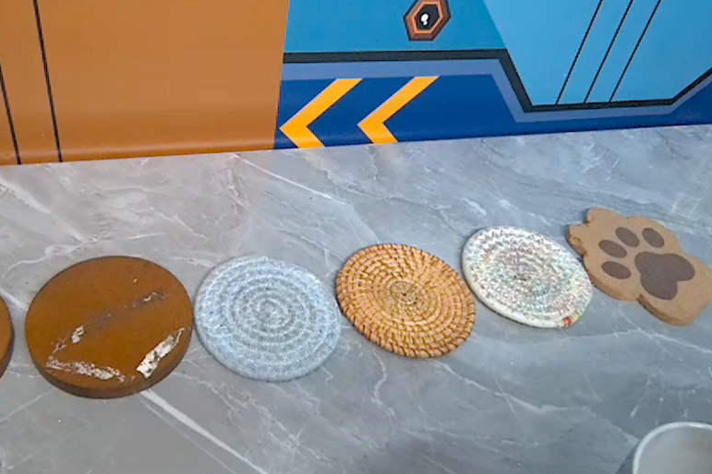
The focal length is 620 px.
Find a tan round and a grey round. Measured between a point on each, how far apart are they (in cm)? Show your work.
Tan round: at (400, 291), depth ≈ 47.9 cm
Grey round: at (264, 307), depth ≈ 44.9 cm
Difference in the image plane ≈ 10.4 cm
Depth difference = 47.9 - 44.9 = 3.0 cm
Total distance = sqrt(difference in the image plane^2 + depth difference^2) = sqrt(10.4^2 + 3.0^2) = 10.8 cm
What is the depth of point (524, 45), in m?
0.627
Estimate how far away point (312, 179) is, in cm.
57.0
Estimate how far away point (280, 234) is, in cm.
51.3
